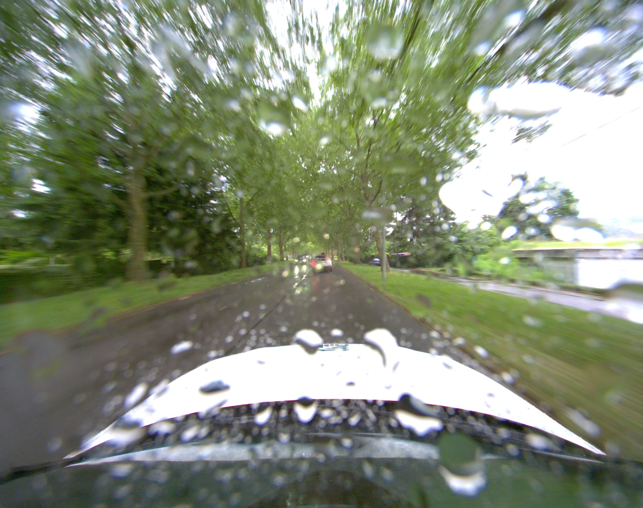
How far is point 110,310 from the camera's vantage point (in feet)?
21.0

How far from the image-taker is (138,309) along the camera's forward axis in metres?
6.96

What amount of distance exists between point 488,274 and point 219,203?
97.9ft

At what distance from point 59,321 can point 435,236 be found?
1122 inches

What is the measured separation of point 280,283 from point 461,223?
26063 mm

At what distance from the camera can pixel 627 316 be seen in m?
6.33

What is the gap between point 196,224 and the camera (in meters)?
24.3

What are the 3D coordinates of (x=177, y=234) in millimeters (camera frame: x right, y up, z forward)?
(-13173, 1586, 21298)

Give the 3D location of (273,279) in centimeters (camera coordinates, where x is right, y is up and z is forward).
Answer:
(-346, -177, 1570)

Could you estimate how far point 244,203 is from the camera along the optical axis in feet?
95.0

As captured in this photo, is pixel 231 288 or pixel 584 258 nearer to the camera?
pixel 231 288

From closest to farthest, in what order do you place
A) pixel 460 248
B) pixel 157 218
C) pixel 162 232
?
pixel 157 218 < pixel 162 232 < pixel 460 248

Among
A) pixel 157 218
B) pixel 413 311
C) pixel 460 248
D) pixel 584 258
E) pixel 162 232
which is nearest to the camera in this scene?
pixel 413 311

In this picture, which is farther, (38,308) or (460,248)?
(460,248)

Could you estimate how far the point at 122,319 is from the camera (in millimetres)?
6327

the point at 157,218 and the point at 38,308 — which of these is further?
the point at 157,218

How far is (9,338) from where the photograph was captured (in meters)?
4.23

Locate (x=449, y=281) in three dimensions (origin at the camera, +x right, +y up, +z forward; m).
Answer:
(6.90, -1.58, 13.46)

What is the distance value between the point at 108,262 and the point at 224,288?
10311 mm

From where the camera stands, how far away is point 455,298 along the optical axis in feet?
23.6

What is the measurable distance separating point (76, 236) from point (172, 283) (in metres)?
9.67

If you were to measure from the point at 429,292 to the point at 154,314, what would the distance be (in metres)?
8.40

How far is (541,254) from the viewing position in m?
17.8
